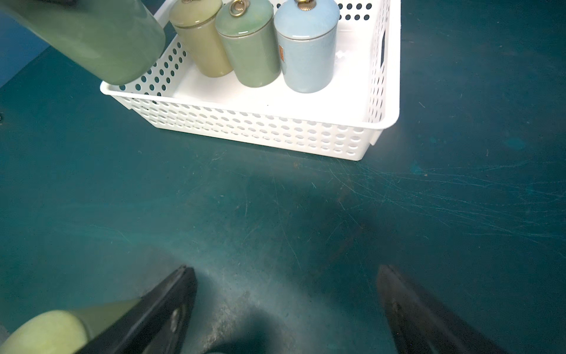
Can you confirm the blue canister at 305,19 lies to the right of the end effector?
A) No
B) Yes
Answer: B
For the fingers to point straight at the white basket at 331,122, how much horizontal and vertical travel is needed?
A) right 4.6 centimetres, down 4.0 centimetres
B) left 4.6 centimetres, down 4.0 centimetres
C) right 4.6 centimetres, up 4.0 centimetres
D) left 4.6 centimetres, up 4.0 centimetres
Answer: C
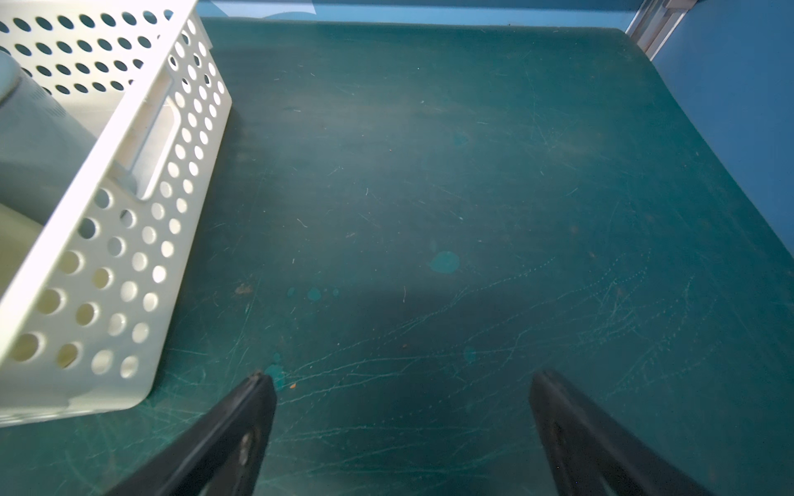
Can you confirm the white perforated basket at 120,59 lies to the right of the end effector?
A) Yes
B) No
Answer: B
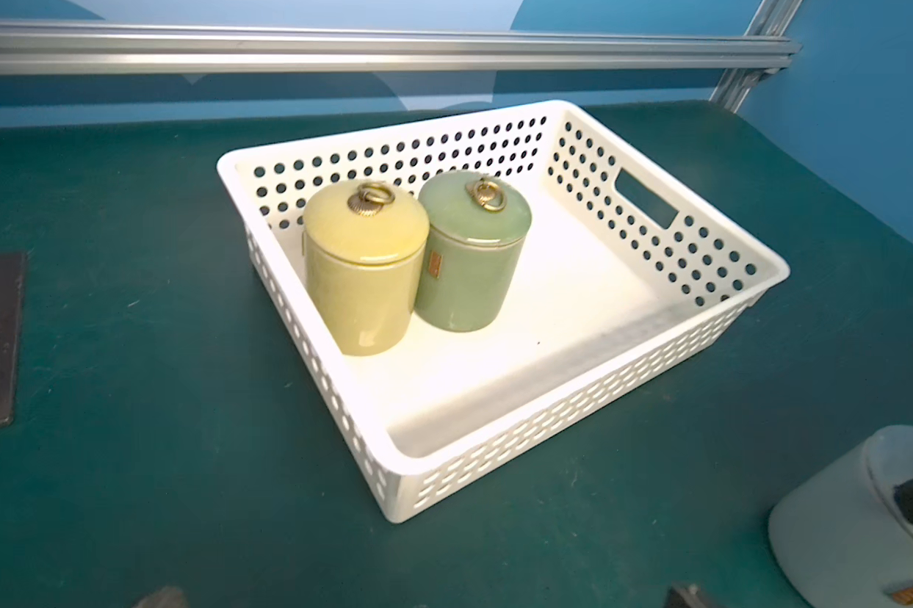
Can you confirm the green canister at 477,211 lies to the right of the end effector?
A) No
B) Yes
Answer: B
